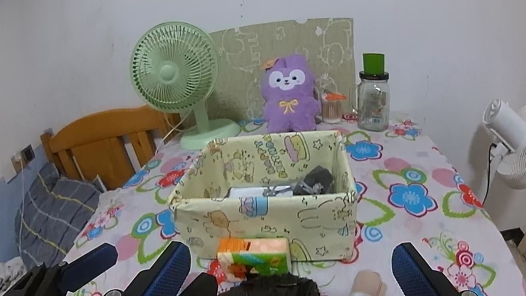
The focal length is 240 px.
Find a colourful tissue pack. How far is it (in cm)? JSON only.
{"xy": [260, 256], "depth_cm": 22.7}
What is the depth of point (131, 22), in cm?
55.7
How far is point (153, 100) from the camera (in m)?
0.489
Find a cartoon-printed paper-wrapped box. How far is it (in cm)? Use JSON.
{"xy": [317, 224], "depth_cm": 23.4}
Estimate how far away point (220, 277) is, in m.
0.263
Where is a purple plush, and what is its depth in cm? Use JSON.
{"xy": [291, 107], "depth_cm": 56.4}
